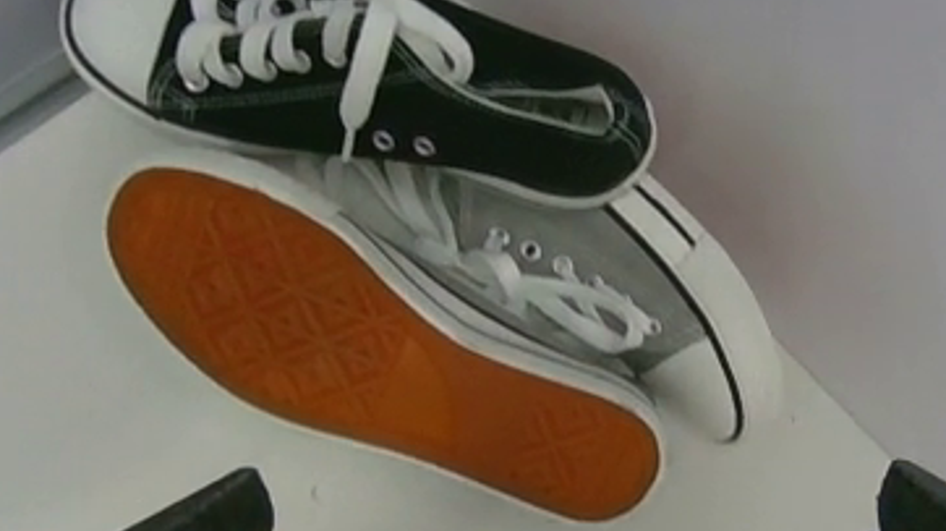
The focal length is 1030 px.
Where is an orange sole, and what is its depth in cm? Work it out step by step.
Location: (252, 289)
Edge pixels: (111, 208), (616, 514)
Size in pixels = √((616 − 111)² + (514 − 208)²) = 590 px
Actual size ≈ 24.3 cm
Distance from the camera = focal length × actual size / size in pixels = 1030 × 24.3 / 590 = 42.4 cm
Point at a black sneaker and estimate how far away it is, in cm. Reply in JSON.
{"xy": [252, 43], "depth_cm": 39.2}
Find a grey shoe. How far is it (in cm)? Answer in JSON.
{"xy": [623, 283], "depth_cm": 45.4}
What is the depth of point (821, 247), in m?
0.480
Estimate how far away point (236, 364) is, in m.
0.420
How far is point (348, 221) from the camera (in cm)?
40.6
